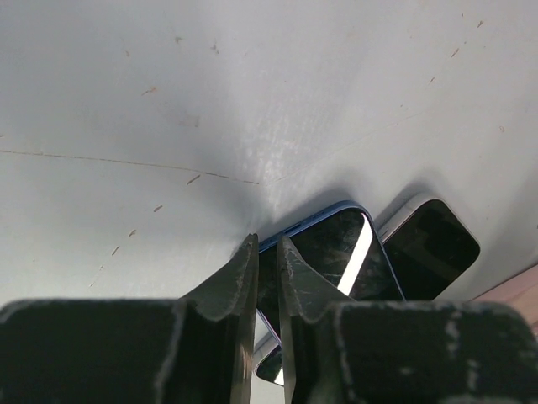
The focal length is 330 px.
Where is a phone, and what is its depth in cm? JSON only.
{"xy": [430, 247], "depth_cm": 18.6}
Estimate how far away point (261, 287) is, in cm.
15.9
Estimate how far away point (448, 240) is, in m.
0.188
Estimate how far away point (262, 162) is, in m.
0.142
